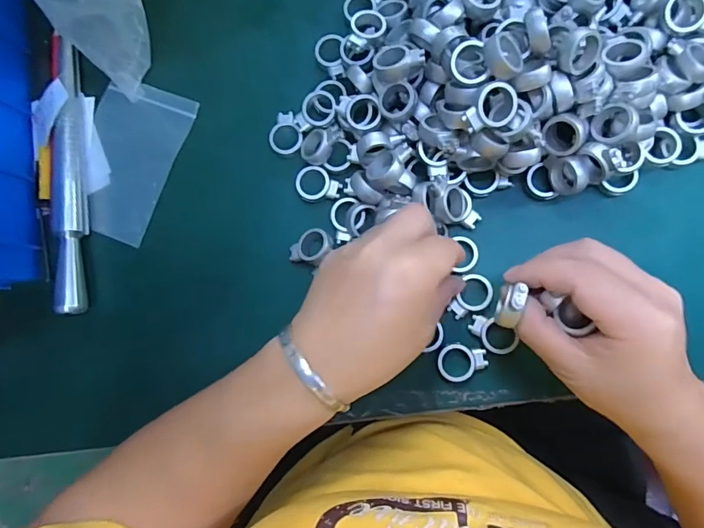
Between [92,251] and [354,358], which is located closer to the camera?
[354,358]

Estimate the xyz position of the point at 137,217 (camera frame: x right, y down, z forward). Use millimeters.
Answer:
(-167, -37, 361)

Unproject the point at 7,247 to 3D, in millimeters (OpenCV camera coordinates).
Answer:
(-252, -12, 341)

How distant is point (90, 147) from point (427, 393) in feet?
1.083

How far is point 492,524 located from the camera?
0.743 ft

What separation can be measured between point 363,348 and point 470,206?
146 mm

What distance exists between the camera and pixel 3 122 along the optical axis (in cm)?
35.0

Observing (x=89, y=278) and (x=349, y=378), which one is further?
(x=89, y=278)

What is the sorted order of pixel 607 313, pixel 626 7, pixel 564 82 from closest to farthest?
pixel 607 313 < pixel 564 82 < pixel 626 7

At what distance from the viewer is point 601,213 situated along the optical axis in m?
0.320

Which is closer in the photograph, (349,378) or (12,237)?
(349,378)

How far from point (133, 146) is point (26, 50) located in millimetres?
117

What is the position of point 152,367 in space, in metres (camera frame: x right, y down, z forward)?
(-0.168, 0.087, 0.386)

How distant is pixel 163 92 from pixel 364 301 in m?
0.266

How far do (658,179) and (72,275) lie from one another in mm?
439

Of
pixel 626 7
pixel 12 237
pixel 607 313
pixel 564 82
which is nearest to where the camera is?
pixel 607 313

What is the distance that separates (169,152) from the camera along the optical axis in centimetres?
36.7

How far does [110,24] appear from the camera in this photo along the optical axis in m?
0.349

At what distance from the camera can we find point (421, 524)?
222 mm

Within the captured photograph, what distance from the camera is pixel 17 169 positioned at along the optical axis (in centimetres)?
36.0

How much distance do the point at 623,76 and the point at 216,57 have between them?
0.295 m

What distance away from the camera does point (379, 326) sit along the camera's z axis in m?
0.229

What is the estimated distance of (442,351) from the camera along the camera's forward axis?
31.3cm
